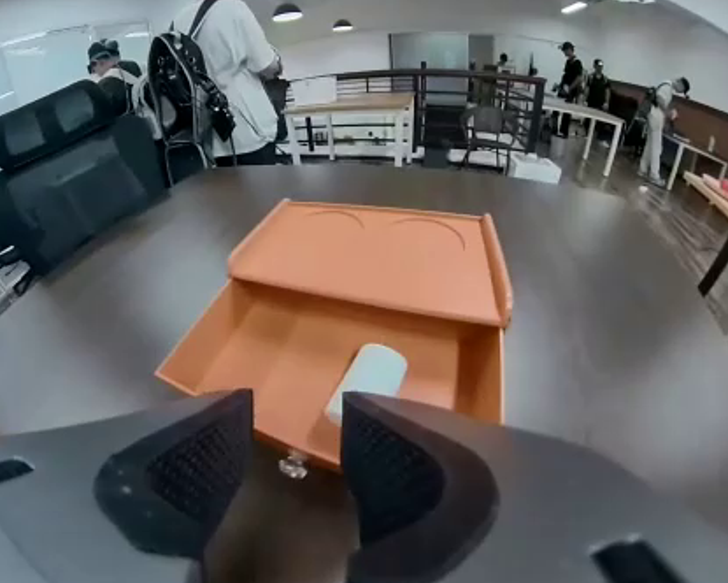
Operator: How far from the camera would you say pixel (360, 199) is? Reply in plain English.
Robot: Pixel (360, 199) sits about 49.4 centimetres away.
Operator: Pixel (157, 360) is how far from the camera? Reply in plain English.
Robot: That's 23.4 centimetres.
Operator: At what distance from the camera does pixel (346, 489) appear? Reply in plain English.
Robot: Close to 17.7 centimetres.
